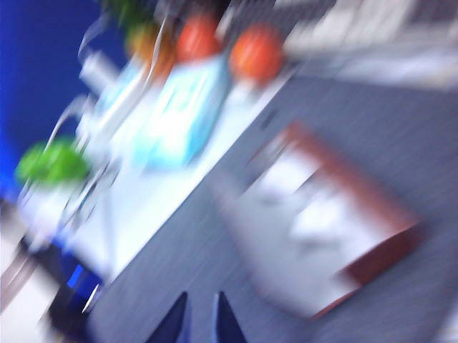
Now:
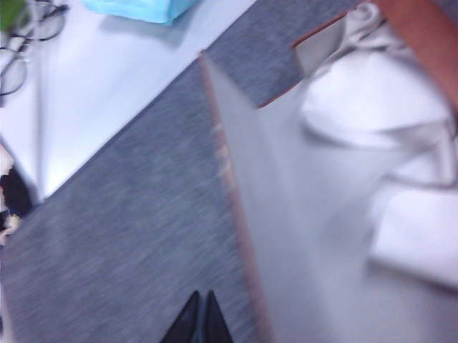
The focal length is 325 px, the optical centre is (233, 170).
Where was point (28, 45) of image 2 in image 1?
[94, 191]
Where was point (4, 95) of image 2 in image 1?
[78, 225]
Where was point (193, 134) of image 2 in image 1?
[208, 214]
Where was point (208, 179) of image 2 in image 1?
[220, 234]
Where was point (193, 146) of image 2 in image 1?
[209, 220]
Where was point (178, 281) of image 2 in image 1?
[210, 292]
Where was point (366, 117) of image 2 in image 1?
[289, 181]
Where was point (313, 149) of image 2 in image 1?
[271, 203]
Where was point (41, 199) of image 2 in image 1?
[112, 281]
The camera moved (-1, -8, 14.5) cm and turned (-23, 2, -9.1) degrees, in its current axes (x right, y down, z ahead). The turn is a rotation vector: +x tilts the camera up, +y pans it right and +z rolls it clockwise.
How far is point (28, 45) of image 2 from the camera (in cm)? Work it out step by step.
In image 1: (94, 191)
Lens distortion: small
Corrected for the turn = (94, 191) rotated by (23, -2, 9.1) degrees = (79, 30)
Disparity in x = 79 - 28 = 51 px
Pixels from centre = 79 - 233 = -154 px
Depth = (focal length · move right - pixels from centre · move ahead) / disparity = (325 · (-1) - (-154) · 14.5) / 51 = (-325 - (-2233)) / 51 = 1908 / 51 = 37.4 cm
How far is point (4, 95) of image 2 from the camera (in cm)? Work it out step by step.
In image 1: (78, 225)
Lens distortion: small
Corrected for the turn = (78, 225) rotated by (23, -2, 9.1) degrees = (63, 65)
Disparity in x = 63 - 4 = 59 px
Pixels from centre = 63 - 233 = -170 px
Depth = (focal length · move right - pixels from centre · move ahead) / disparity = (325 · (-1) - (-170) · 14.5) / 59 = (-325 - (-2465)) / 59 = 2140 / 59 = 36.3 cm
